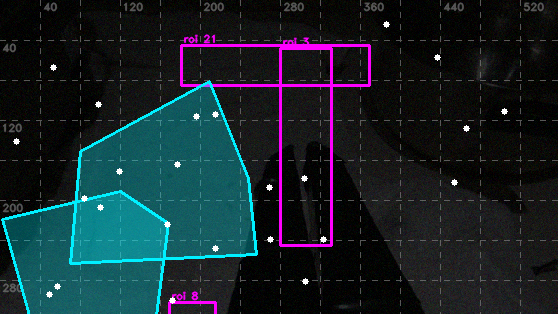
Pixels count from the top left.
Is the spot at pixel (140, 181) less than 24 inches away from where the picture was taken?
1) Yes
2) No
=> 1
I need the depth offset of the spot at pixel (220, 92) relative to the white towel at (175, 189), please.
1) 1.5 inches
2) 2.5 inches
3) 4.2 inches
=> 3
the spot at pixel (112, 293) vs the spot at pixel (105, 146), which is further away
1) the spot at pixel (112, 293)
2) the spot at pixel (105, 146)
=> 2
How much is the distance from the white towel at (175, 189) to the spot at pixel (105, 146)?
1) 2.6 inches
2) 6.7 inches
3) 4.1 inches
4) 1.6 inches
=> 3
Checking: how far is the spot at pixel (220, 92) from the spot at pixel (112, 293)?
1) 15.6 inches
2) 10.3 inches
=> 2
